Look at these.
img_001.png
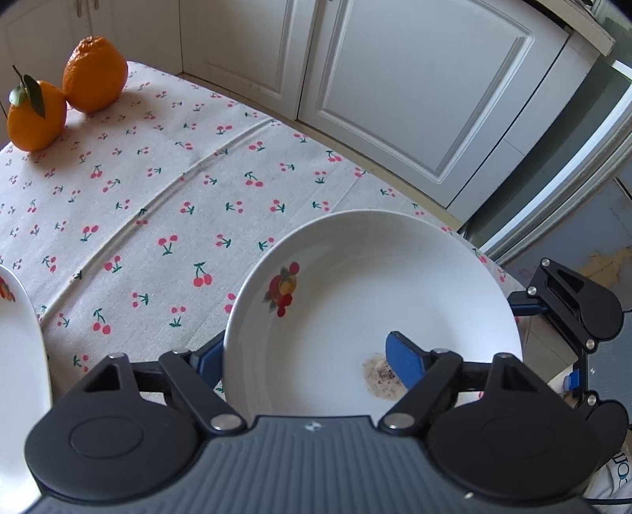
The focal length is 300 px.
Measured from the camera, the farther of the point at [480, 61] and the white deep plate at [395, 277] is the point at [480, 61].
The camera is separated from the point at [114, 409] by 2 inches.
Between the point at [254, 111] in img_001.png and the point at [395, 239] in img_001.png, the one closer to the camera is the point at [395, 239] in img_001.png.
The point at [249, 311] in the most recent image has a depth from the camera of 5 inches.
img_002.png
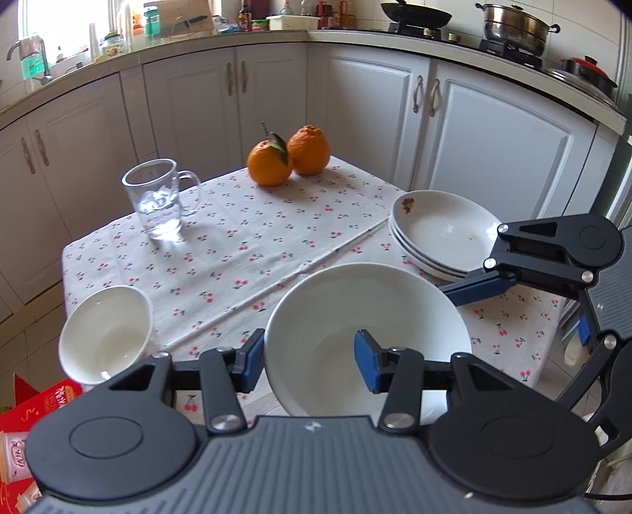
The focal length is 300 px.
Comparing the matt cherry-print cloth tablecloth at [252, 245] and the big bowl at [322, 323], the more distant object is the matt cherry-print cloth tablecloth.
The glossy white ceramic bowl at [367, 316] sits 7 inches from the camera.
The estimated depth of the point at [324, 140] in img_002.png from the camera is 20 inches.
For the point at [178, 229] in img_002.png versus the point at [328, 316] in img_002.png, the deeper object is the point at [178, 229] in img_002.png.
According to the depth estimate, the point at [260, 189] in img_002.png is 19 inches from the camera.
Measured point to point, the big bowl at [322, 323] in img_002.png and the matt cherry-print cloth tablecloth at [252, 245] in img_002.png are 9 inches apart.
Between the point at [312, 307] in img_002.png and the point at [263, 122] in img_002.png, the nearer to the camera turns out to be the point at [312, 307] in img_002.png.
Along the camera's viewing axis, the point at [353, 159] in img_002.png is 50 inches out.
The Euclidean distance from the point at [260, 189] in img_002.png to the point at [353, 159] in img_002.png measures 35 inches.
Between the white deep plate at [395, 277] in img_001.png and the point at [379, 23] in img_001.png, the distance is 28 inches.
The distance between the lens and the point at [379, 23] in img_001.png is 21 inches.
